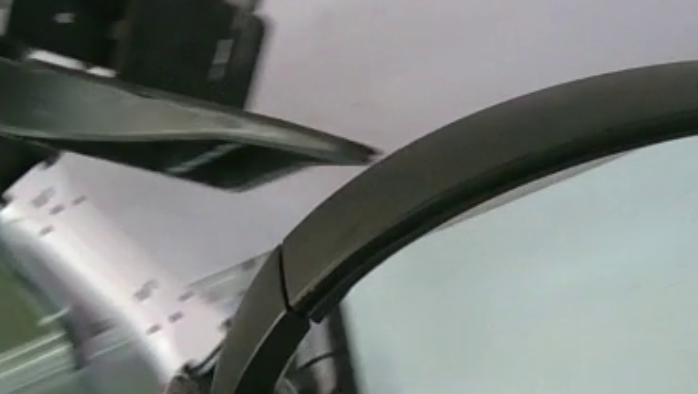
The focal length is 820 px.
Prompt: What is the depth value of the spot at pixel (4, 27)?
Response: 237 millimetres

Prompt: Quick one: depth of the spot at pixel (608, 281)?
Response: 701 millimetres

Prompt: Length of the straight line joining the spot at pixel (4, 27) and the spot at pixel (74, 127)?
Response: 40 millimetres

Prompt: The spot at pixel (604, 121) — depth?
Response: 108 millimetres

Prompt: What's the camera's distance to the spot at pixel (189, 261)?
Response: 926 millimetres

